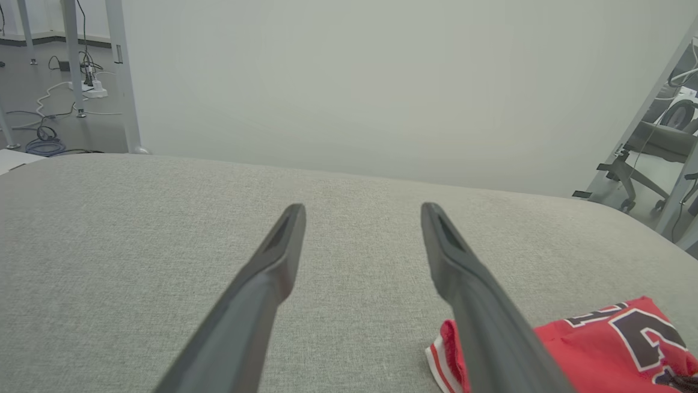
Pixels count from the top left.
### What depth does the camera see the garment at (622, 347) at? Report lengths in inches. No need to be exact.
9 inches

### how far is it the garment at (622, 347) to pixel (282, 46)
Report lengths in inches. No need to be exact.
25 inches

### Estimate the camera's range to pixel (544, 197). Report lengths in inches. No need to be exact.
22 inches

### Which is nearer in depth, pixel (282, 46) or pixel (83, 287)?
pixel (83, 287)

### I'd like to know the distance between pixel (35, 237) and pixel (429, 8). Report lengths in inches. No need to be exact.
26 inches

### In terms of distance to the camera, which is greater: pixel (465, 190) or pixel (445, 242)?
pixel (465, 190)

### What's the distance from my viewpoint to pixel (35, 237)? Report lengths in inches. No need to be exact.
10 inches

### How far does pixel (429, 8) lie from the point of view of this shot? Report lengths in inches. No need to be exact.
22 inches

